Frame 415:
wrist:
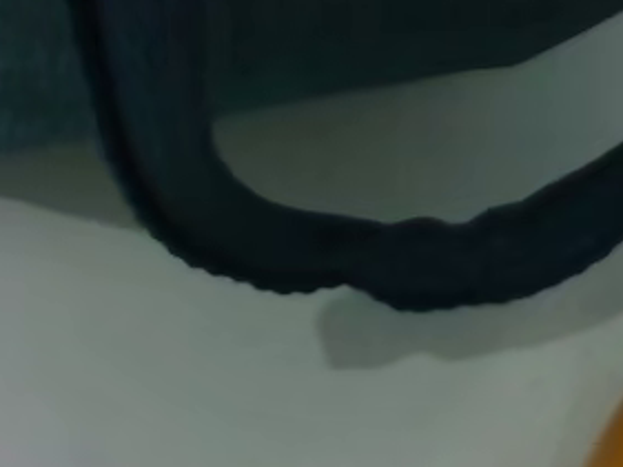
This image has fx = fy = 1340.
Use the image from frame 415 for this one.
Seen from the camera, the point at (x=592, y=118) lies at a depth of 25.3 cm.
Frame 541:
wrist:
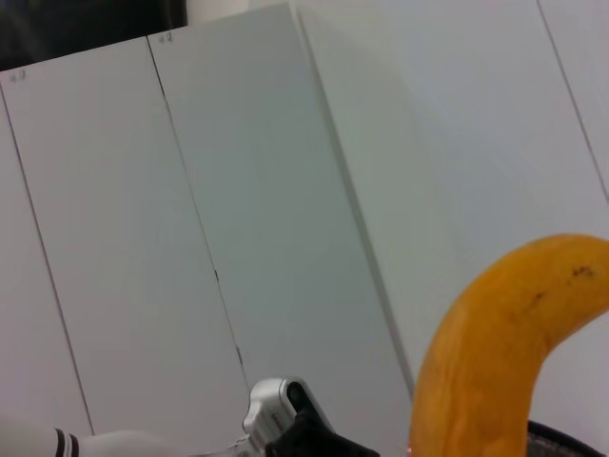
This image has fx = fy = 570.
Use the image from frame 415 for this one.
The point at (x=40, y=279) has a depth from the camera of 23.3 cm.
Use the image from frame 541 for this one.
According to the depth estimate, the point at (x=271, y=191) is 143.6 cm from the camera.
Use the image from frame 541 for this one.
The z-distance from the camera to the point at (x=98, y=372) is 137.2 cm.
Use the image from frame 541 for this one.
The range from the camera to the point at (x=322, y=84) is 143.6 cm.
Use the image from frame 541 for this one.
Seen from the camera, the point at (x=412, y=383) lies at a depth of 138.3 cm.
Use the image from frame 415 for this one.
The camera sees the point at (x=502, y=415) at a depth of 22.0 cm.
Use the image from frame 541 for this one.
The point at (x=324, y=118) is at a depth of 146.1 cm.
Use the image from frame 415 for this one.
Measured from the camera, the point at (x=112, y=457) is 21.6 cm away.
